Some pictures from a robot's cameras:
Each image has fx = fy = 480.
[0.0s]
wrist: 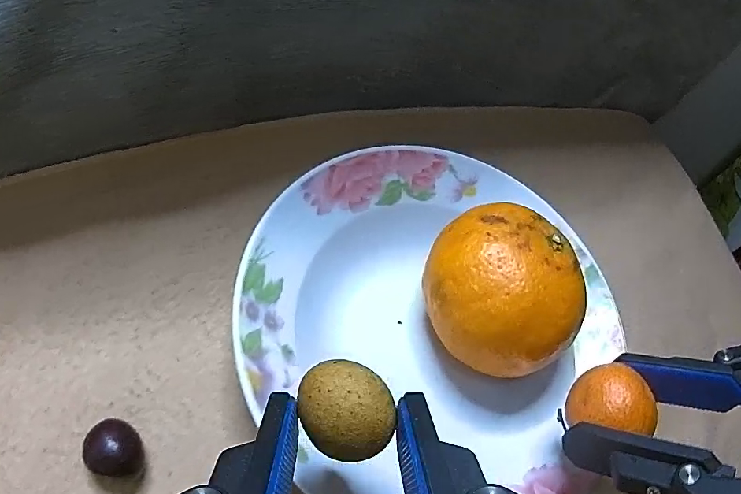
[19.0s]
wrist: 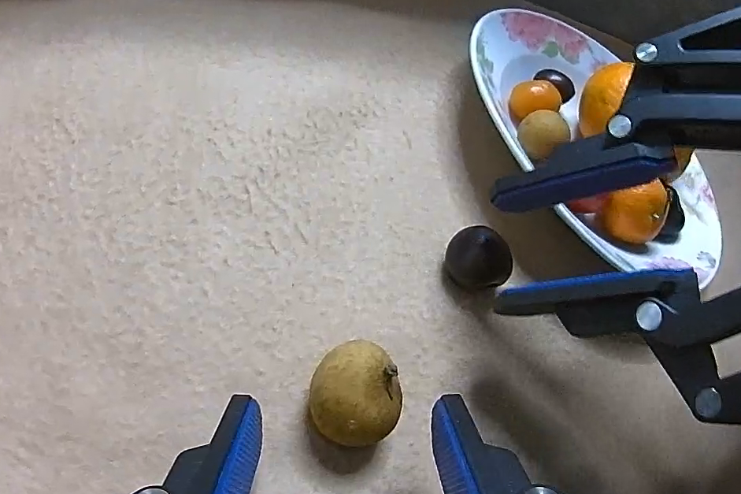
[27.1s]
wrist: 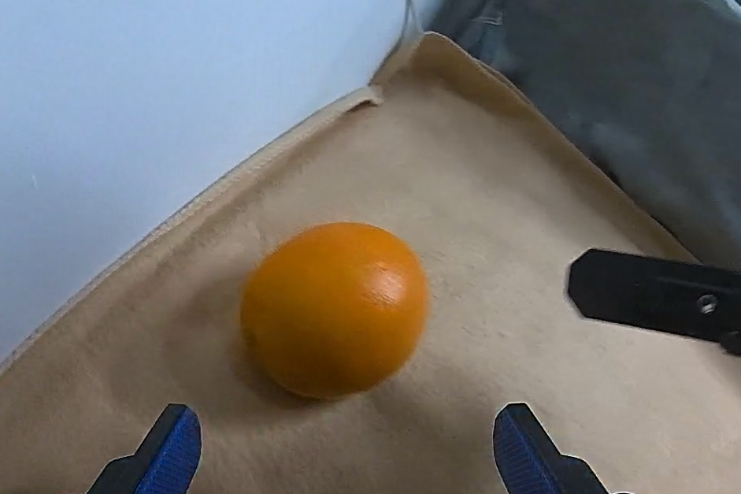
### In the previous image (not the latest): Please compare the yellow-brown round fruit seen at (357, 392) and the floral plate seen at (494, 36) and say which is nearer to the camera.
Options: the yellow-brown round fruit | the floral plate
the yellow-brown round fruit

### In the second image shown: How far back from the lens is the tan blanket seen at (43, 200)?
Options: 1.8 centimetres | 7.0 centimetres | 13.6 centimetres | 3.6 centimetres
13.6 centimetres

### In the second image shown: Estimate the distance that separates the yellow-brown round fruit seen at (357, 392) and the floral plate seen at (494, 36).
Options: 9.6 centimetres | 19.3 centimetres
19.3 centimetres

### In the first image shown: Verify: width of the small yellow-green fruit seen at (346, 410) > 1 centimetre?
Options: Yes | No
Yes

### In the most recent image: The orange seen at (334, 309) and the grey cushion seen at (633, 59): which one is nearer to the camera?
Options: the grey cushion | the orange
the orange

